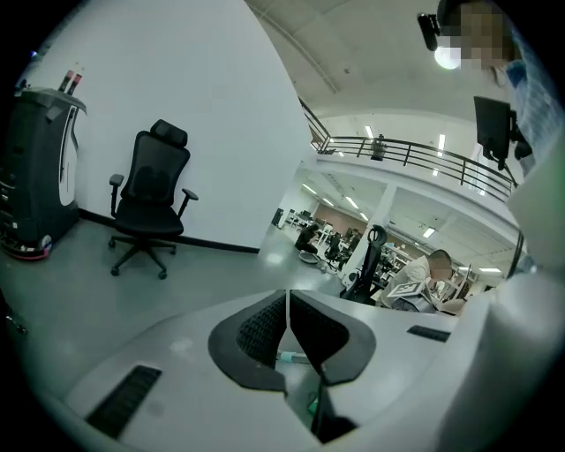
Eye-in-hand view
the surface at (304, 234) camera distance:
334.3 cm
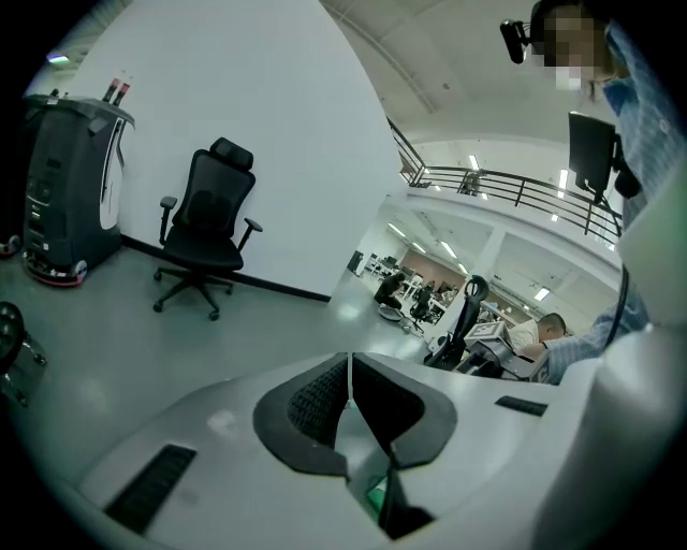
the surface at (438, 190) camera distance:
307.4 cm
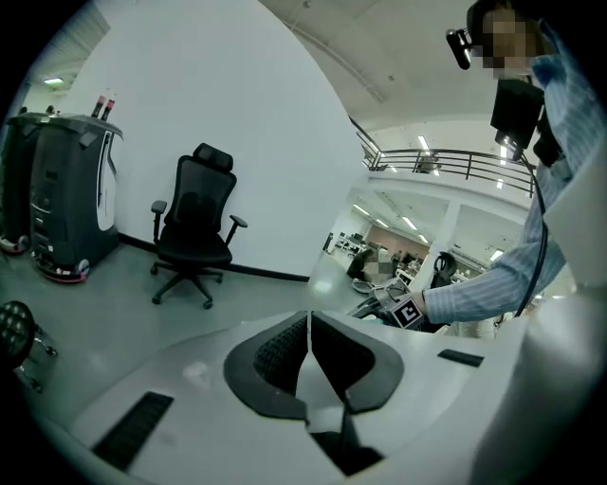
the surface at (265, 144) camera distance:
118.6 cm
